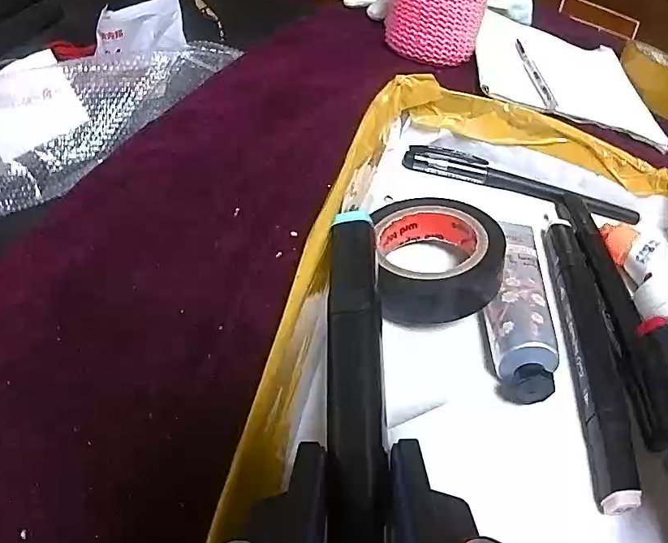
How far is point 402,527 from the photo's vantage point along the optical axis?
8.3cm

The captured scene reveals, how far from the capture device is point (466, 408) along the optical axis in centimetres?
16.3

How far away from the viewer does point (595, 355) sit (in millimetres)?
174

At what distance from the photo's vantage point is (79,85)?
0.78m

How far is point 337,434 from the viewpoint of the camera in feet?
0.38

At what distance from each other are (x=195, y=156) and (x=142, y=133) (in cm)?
4.6

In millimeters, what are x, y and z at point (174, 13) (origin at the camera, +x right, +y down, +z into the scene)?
(-318, -519, 867)

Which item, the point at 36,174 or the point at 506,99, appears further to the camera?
the point at 36,174

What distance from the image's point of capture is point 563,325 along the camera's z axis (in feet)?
0.63

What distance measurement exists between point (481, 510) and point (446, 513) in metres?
0.07

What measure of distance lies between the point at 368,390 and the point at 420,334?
66 mm

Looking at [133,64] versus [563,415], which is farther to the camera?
[133,64]

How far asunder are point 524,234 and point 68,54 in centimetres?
98.9

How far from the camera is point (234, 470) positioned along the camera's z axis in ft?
0.34

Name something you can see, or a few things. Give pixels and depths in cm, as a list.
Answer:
- purple worktop (96, 324): 17.7 cm
- tray (542, 119): 23.8 cm
- blue-capped marker (355, 444): 11.3 cm

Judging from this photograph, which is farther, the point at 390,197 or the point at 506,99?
the point at 506,99

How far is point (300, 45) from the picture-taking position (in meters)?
0.38

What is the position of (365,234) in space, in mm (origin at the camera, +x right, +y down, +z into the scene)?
(9, -11, 150)
